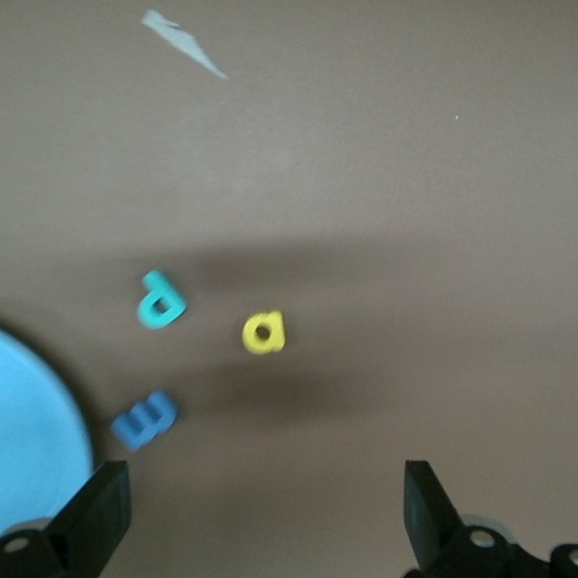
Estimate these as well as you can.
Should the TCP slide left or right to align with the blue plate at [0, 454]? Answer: left
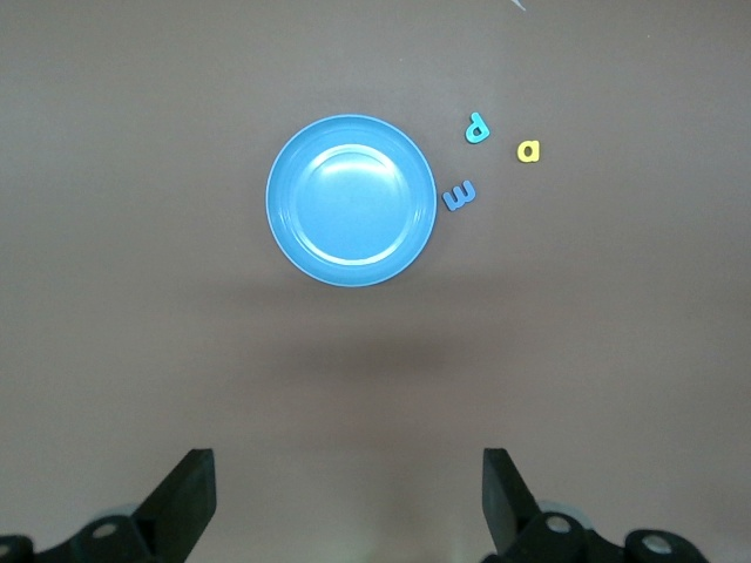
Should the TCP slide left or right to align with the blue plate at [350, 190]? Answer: left
